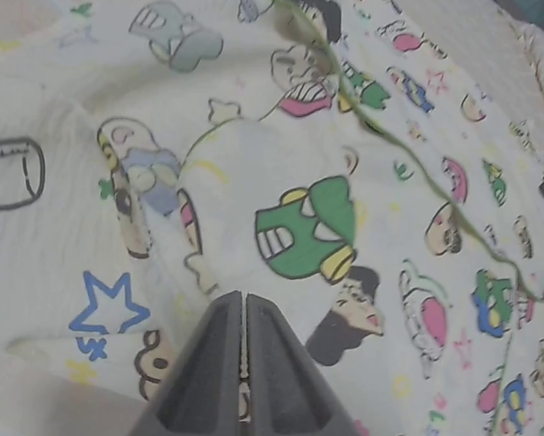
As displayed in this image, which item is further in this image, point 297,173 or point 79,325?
point 297,173

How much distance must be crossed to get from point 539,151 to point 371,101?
0.386 m

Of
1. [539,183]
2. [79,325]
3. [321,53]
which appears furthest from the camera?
[539,183]

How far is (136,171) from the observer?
0.125 m

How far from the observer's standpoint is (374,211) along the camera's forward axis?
0.630ft

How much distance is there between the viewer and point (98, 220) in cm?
9.8

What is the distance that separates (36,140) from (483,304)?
268 mm

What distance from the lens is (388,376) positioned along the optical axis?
15.8 cm

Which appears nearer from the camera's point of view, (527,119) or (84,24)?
(84,24)

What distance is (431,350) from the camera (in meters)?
0.180

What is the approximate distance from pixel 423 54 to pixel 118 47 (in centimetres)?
29.1

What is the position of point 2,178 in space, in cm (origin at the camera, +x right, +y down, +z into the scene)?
(-8.2, -0.7, 8.4)

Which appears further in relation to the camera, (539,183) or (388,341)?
(539,183)

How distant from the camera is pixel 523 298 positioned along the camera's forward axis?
0.255 meters

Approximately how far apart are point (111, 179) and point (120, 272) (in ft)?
0.099

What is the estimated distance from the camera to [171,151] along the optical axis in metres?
0.138

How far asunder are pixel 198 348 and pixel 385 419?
0.117 meters

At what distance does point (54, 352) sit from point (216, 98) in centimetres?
12.8

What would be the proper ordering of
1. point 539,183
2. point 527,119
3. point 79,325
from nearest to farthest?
point 79,325 → point 539,183 → point 527,119

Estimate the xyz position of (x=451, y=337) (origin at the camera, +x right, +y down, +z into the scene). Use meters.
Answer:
(0.106, 0.075, 0.192)

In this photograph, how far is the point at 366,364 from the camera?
15.3 centimetres

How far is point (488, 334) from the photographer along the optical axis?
212mm

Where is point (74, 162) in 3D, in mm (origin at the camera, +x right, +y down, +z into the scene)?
(-63, -15, 96)
